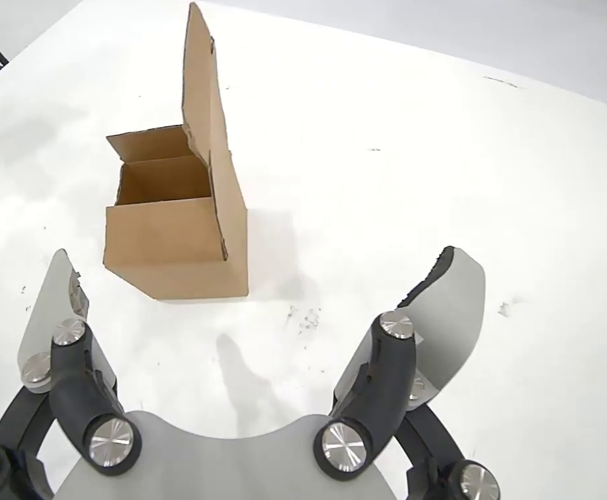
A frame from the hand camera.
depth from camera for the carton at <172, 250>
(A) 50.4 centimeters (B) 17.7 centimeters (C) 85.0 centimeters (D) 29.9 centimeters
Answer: B
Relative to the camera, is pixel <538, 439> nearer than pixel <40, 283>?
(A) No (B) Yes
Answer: B
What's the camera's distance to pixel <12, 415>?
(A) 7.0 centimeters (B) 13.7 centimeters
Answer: A
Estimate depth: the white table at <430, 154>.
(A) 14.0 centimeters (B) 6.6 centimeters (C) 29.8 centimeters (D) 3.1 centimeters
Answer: C
